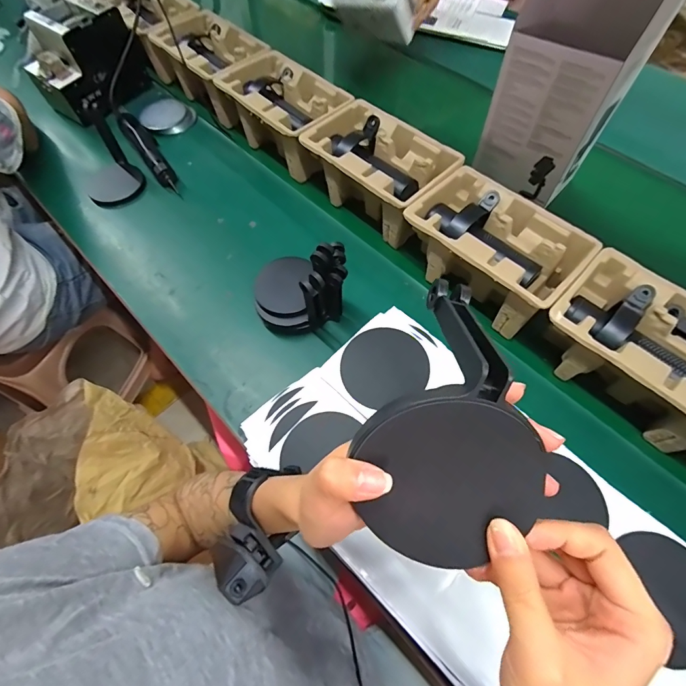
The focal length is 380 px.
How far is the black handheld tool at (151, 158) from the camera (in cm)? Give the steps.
Edges: (119, 112), (179, 194)
Real span across the view ~ 19.7 cm
Apparent span = sqrt((179 - 119)**2 + (194 - 112)**2) = 102 px
Distance from the camera = focal length * real span / apparent span = 380 * 19.7 / 102 = 73.4 cm
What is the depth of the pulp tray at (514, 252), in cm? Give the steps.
Edges: (422, 195), (559, 297)
Real span across the view ~ 24.8 cm
Apparent span = sqrt((559 - 422)**2 + (297 - 195)**2) = 171 px
Distance from the camera = focal length * real span / apparent span = 380 * 24.8 / 171 = 55.1 cm
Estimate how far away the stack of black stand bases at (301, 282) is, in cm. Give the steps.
Edges: (255, 278), (345, 278)
Real span across the view ~ 12.3 cm
Apparent span = 345 - 255 = 90 px
Distance from the camera = focal length * real span / apparent span = 380 * 12.3 / 90 = 51.9 cm
